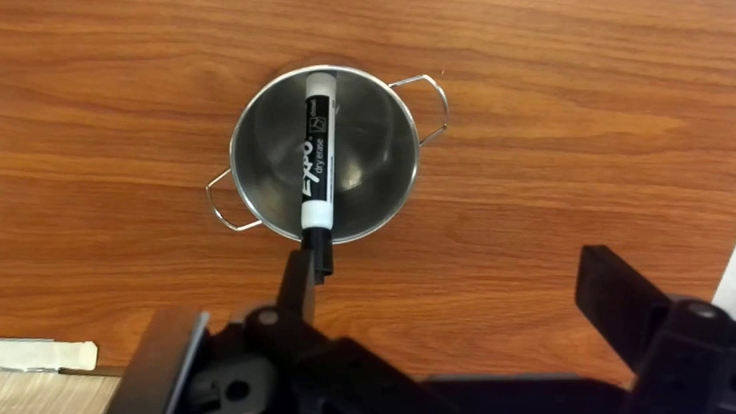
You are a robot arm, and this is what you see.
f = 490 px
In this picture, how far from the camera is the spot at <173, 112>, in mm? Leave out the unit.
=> 291
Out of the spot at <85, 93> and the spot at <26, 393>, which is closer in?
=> spot at <85, 93>
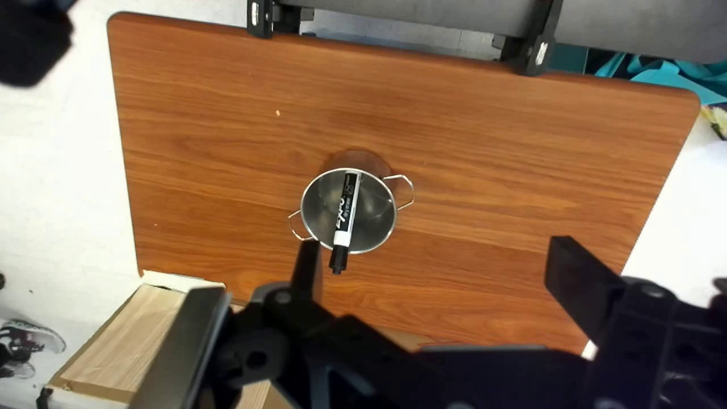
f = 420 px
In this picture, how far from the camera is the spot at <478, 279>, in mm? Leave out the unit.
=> 495
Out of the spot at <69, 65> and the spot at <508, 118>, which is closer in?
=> spot at <508, 118>
